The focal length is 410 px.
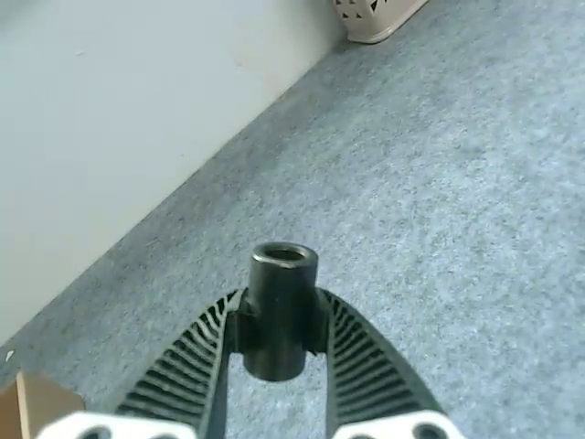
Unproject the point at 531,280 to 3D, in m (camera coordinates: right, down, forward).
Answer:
(0.109, 0.029, 0.197)

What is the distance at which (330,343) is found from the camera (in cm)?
9.7

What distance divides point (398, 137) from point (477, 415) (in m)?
0.205

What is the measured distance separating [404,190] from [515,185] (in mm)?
68

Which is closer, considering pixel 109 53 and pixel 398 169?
pixel 398 169

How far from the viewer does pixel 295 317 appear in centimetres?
10.8

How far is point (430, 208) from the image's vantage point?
0.256m

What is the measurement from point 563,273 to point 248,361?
6.16 inches

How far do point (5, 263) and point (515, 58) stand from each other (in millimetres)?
490

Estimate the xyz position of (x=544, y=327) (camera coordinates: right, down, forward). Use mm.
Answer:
(105, 47, 181)

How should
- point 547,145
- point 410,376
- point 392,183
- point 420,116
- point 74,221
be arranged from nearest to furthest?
point 410,376 → point 547,145 → point 392,183 → point 420,116 → point 74,221

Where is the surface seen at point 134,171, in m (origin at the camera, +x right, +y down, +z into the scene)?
(-0.176, -0.050, 0.432)

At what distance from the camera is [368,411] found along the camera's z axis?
78 millimetres

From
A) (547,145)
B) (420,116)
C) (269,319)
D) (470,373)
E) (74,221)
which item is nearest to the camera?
(269,319)

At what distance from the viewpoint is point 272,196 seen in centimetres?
35.4

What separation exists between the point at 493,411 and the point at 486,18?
0.327 m

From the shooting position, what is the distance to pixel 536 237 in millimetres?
210

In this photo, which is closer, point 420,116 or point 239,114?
point 420,116

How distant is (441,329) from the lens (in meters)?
0.204

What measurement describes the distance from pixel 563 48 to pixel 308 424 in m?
0.297

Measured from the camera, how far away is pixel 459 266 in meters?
0.221

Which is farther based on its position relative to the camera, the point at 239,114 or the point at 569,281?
the point at 239,114

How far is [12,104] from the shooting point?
35.9cm
